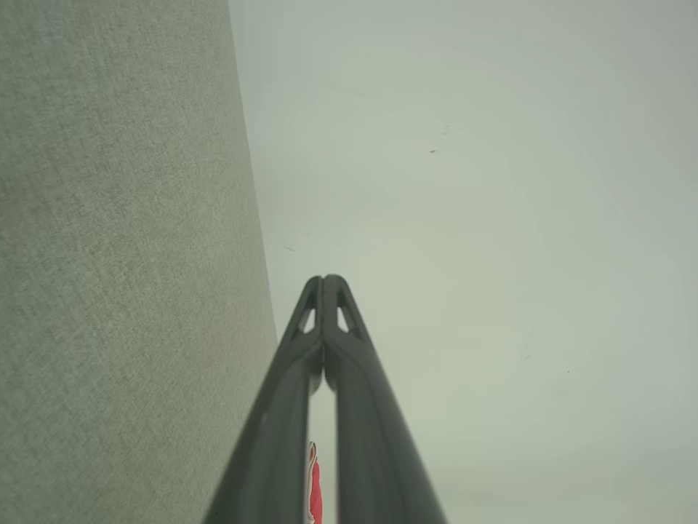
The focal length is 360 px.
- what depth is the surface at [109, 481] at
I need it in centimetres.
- 17.0cm
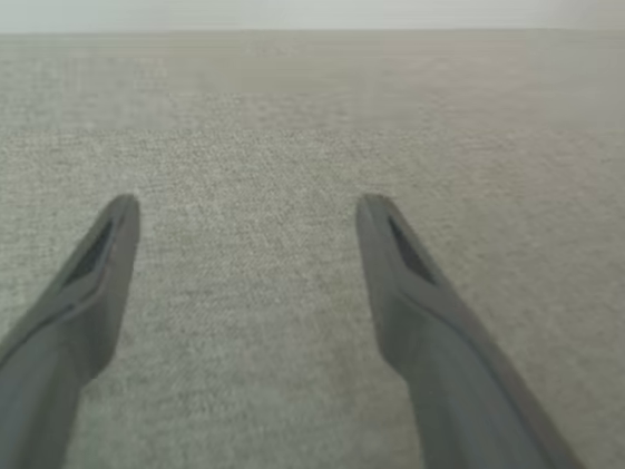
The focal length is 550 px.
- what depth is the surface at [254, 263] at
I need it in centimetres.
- 12.1cm
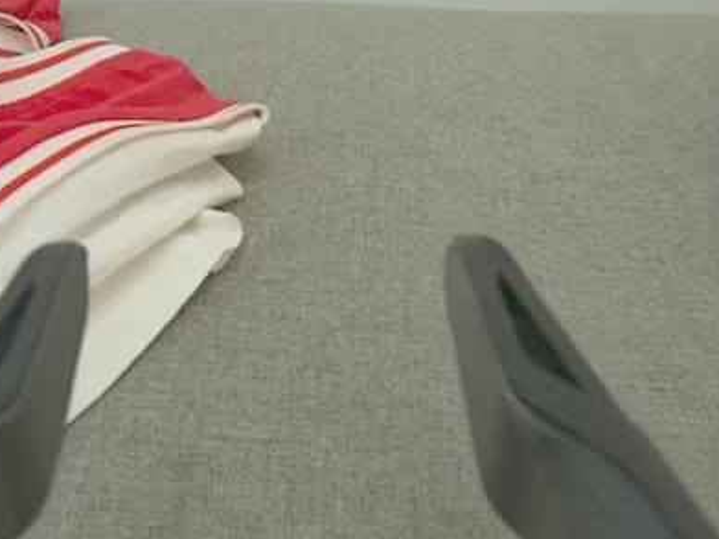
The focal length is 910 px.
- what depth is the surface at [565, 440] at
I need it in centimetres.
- 8.4cm
